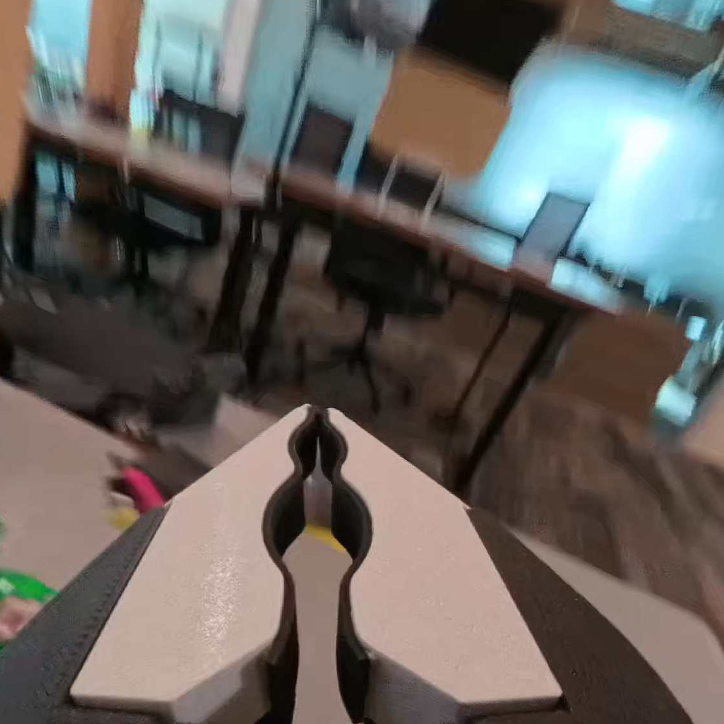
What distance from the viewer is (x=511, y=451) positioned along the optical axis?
2684 millimetres

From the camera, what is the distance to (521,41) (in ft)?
4.69

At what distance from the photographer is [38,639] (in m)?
0.06

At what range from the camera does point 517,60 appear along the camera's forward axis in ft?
4.83

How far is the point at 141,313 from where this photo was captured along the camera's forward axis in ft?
7.94

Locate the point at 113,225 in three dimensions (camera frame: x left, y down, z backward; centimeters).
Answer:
(114.3, -58.1, -240.6)

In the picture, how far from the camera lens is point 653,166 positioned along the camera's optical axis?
3.53m

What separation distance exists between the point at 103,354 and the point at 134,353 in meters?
0.04

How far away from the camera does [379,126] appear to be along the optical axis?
155.1cm

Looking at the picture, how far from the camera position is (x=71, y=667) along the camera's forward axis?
0.193 ft

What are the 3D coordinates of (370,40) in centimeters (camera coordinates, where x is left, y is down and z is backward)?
(-0.3, -84.2, -161.3)

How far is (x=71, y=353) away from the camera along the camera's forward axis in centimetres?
61.7

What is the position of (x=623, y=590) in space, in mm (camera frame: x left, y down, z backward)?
(-298, 269, -584)
